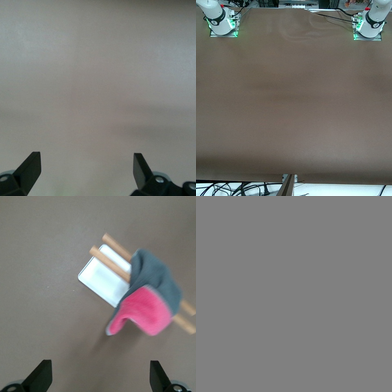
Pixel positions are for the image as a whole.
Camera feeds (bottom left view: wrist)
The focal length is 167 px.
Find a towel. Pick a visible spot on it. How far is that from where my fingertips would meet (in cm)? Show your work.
Where the fingertips would meet: at (101, 363), depth ≈ 16.4 cm
Towel: at (156, 278), depth ≈ 27.4 cm
Ahead = object depth - fingertip depth = 27.4 - 16.4 = 11.0 cm
Right of the fingertips ≈ 8.3 cm
Down from the fingertips ≈ -10.0 cm
Total distance = sqrt(ahead^2 + right^2 + down^2) = sqrt(11.0^2 + 8.3^2 + (-10.0)^2) = 17.0 cm
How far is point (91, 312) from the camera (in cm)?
38.6
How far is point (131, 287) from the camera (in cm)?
26.0
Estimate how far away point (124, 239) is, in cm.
40.8
